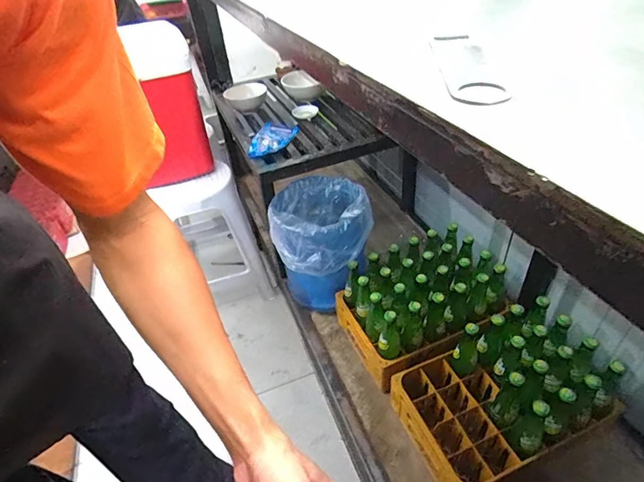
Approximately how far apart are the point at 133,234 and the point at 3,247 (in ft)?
0.717

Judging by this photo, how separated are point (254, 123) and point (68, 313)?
0.954 metres

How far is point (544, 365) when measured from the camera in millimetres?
759

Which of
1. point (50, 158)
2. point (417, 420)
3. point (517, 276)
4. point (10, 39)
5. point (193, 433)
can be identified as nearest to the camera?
point (10, 39)

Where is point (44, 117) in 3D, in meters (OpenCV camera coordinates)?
(-0.173, -0.077, 0.250)

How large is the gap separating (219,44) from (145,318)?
6.699 ft

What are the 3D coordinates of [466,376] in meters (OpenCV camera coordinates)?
(0.318, 0.297, 0.880)

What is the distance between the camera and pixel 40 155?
0.264 metres

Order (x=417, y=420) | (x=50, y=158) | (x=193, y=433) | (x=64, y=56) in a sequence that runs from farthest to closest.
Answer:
1. (x=417, y=420)
2. (x=193, y=433)
3. (x=50, y=158)
4. (x=64, y=56)

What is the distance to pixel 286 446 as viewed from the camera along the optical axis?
1.115 feet

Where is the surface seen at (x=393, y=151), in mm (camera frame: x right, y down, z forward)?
(265, -334, 1487)

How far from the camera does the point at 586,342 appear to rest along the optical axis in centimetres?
78.9

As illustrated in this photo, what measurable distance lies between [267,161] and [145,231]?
0.795 meters

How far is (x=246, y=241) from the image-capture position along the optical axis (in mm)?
1293

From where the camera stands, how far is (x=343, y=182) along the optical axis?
3.743 feet

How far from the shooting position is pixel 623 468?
85.4 centimetres

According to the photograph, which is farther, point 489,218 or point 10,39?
point 489,218

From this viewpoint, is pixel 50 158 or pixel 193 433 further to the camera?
pixel 193 433

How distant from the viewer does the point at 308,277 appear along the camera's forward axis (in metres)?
1.137

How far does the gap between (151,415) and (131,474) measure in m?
0.187

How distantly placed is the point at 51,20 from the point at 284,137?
999mm

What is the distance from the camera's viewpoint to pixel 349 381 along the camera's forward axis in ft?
3.325

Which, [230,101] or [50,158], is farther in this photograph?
[230,101]
